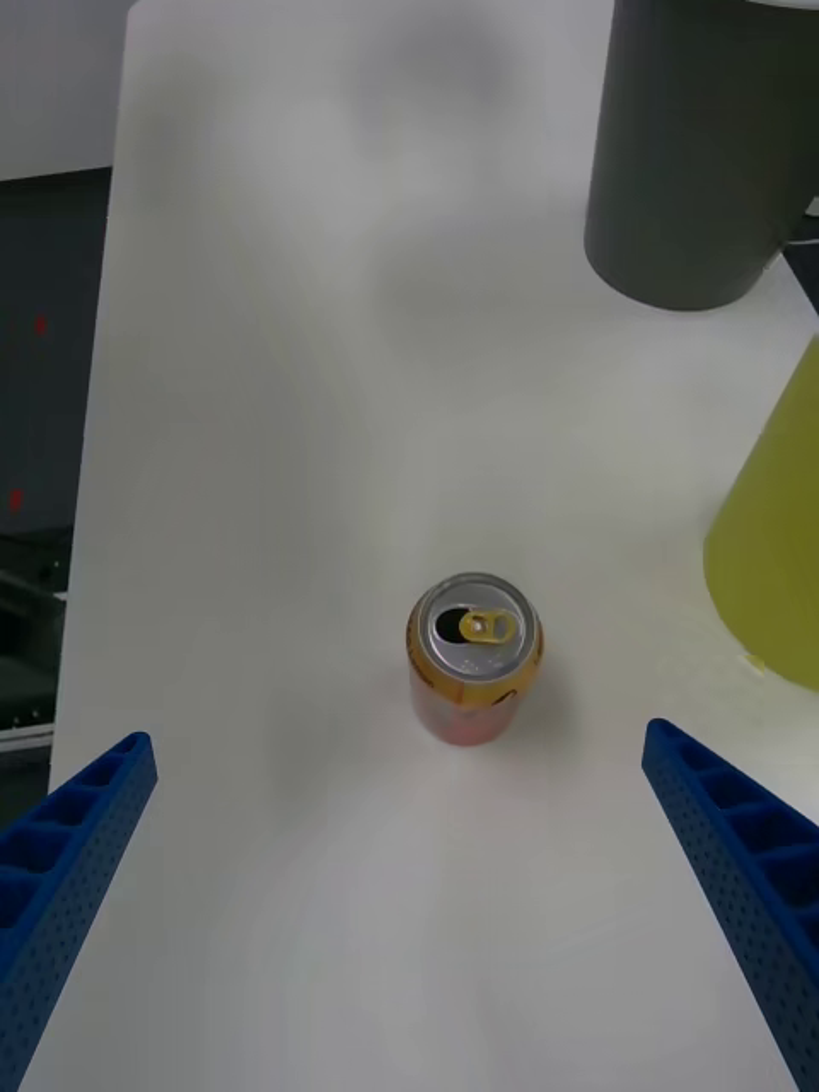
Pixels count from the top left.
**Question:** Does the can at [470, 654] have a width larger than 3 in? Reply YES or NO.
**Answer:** NO

